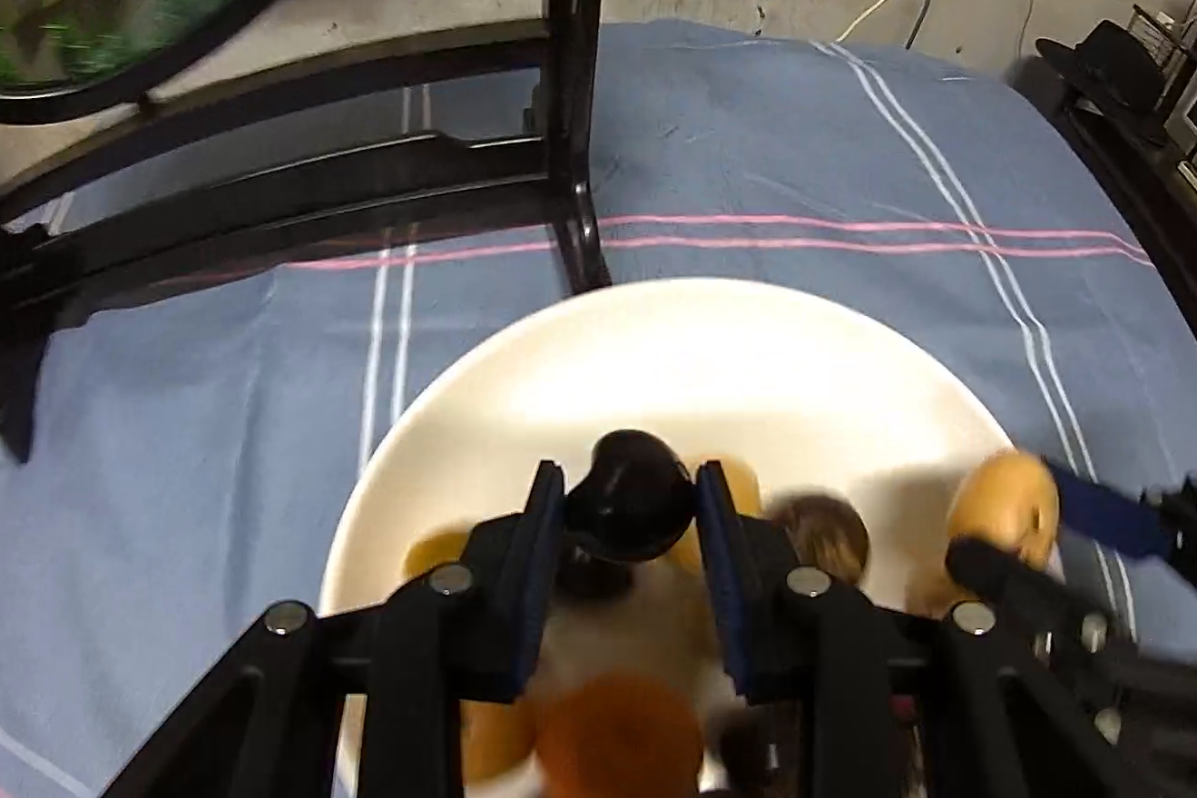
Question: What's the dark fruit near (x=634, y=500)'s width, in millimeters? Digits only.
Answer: 25

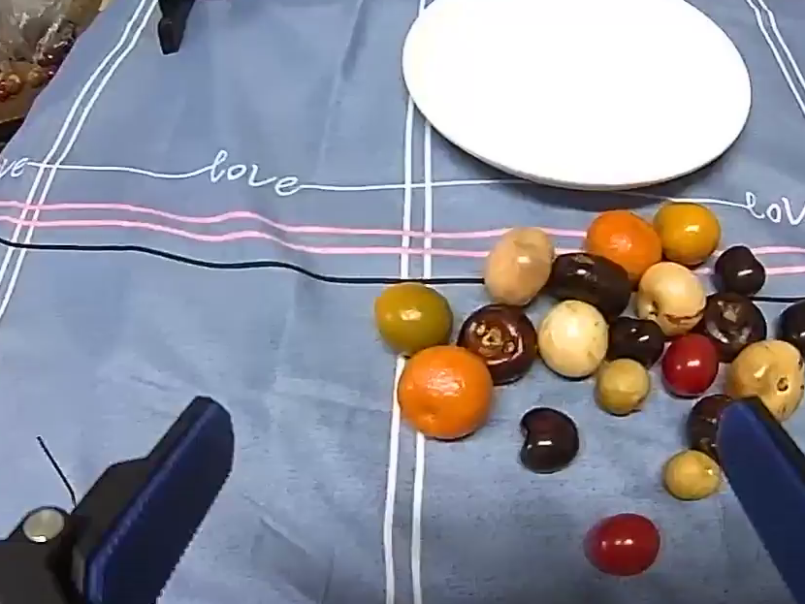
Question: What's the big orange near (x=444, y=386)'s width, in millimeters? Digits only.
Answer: 44

